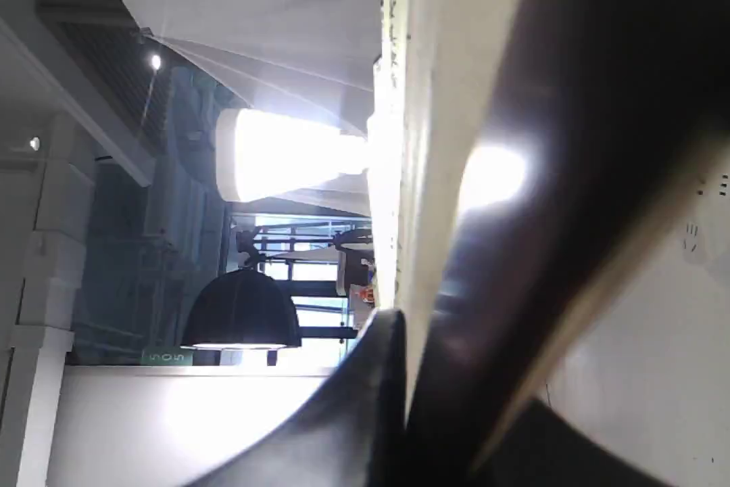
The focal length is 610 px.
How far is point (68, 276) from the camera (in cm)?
446.4
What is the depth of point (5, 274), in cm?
418.5
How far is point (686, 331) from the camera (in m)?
0.57
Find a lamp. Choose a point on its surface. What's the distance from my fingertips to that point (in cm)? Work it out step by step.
Where the fingertips would meet: at (423, 360), depth ~ 12.1 cm
Lamp: at (243, 318), depth ~ 419.6 cm
Forward = object depth - fingertip depth = 419.6 - 12.1 = 407.5 cm
Right of the fingertips ~ -122.3 cm
Down from the fingertips ~ 71.0 cm
Straight-line distance = sqrt(forward**2 + right**2 + down**2) = sqrt(407.5**2 + (-122.3)**2 + 71.0**2) = 431.3 cm
